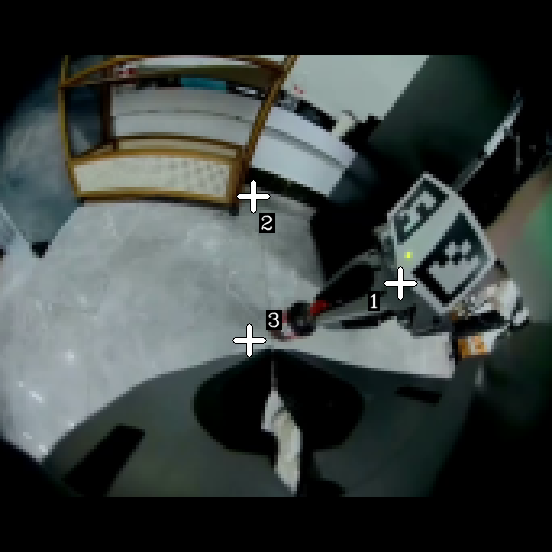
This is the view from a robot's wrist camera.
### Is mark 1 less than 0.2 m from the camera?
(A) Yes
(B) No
A

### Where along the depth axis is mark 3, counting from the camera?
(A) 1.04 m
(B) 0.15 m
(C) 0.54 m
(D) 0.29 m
D

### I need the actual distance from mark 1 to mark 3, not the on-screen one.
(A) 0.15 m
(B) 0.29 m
B

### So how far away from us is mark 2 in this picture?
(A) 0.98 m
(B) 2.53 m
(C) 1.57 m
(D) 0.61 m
D

